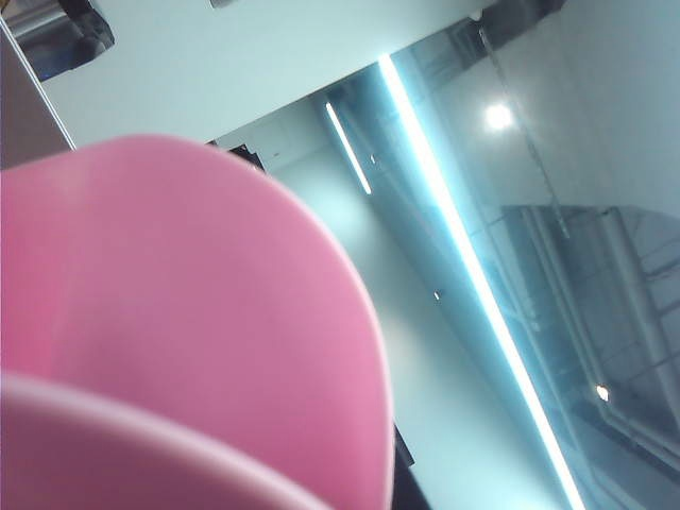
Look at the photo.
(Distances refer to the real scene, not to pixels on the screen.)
the point at [537, 374] ↔ the point at [599, 136] distance ... 2.46 m
the point at [116, 31] camera depth ... 1.86 m
line length the point at [116, 31] to the point at [339, 182] ... 3.60 m
